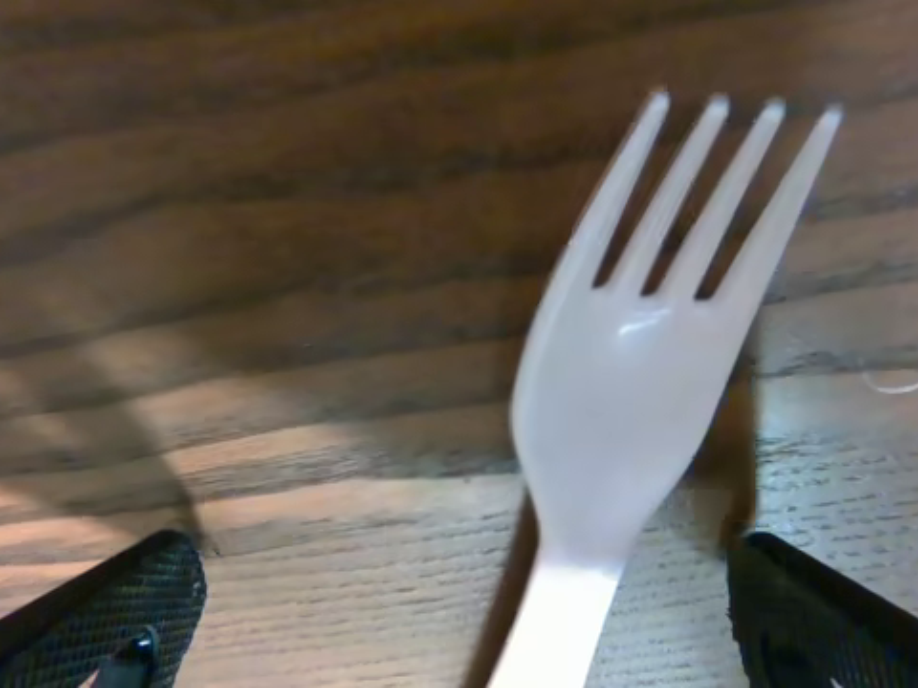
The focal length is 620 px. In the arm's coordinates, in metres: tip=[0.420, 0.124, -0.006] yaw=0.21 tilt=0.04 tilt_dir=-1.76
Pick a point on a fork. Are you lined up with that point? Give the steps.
Fork: pixel (630, 354)
Spot straight below the gripper: (448, 541)
Offset right in the image ≈ 0.023 m
Offset up in the image ≈ 0.037 m
Image right, in the arm's axes = (cos(yaw), sin(yaw)) = (cos(0.21), sin(0.21)) = (0.978, 0.208)
Image up, in the arm's axes = (-sin(yaw), cos(yaw)) = (-0.208, 0.978)
Move = offset right × image right + offset up × image up = 0.023 × (0.978, 0.208) + 0.037 × (-0.208, 0.978) = (0.015, 0.041) m
Target = tip + move = (0.420, 0.124) + (0.015, 0.041) = (0.435, 0.165) m
Length of the move = √(0.015² + 0.041²) = 0.044 m
Lined up (within 0.02 m)? 0.044 ≥ 0.02, so no
